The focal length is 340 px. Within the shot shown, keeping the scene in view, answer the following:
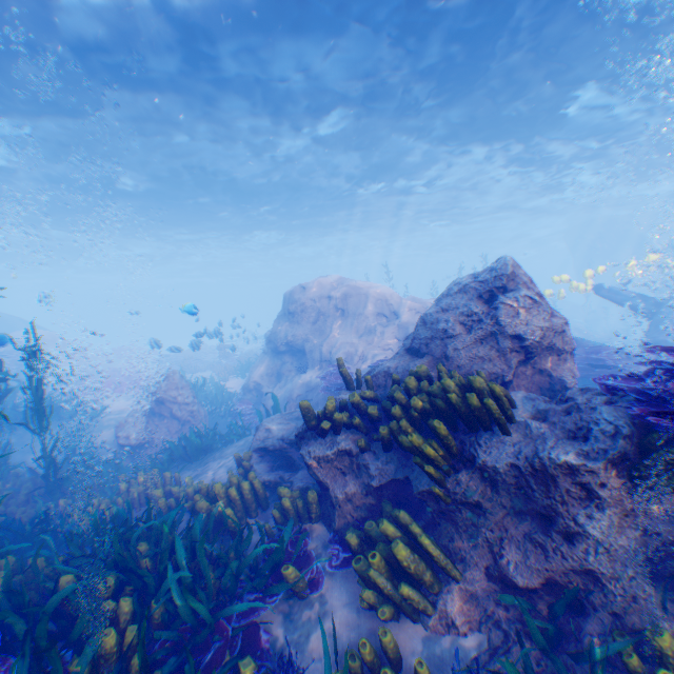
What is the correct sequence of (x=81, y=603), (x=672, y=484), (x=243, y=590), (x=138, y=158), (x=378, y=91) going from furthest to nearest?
(x=138, y=158) → (x=378, y=91) → (x=243, y=590) → (x=81, y=603) → (x=672, y=484)

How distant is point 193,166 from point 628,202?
129 feet

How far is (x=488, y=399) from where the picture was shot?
3660mm

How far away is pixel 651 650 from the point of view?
8.57 ft

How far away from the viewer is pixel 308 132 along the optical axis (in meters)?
16.3

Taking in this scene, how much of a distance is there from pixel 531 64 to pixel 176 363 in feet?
92.8

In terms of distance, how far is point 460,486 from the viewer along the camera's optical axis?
12.5 ft

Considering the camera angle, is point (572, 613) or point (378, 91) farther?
point (378, 91)

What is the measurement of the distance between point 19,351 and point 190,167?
1535 centimetres

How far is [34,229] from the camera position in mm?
29188

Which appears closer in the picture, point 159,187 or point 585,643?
point 585,643

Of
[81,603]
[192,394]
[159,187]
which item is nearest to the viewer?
[81,603]

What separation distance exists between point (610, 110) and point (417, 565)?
2188 cm

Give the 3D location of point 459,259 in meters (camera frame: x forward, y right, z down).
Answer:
(67.88, 24.71, -15.59)

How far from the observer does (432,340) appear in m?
5.74

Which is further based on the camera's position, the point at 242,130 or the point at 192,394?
the point at 242,130

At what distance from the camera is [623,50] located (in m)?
12.1

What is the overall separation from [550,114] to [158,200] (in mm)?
24449

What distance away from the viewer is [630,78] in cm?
1379

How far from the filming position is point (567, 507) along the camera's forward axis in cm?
318

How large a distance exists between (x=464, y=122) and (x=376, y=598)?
19.3 metres

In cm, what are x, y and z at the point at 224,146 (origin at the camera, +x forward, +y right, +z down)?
(1723, -574, -972)

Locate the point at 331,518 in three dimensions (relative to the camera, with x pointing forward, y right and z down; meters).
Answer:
(5.01, -0.09, 2.70)
